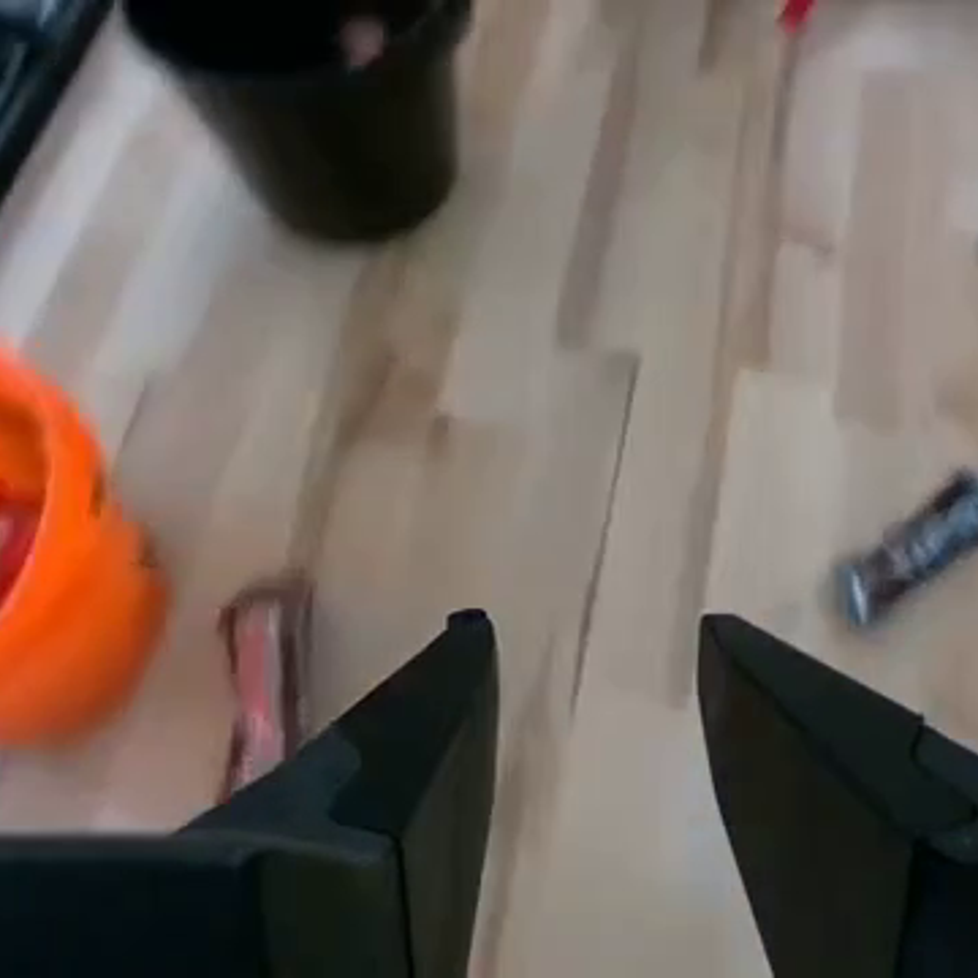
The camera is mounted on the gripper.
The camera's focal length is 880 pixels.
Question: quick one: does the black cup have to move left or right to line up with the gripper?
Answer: Right.

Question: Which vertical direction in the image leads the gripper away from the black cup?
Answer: Down.

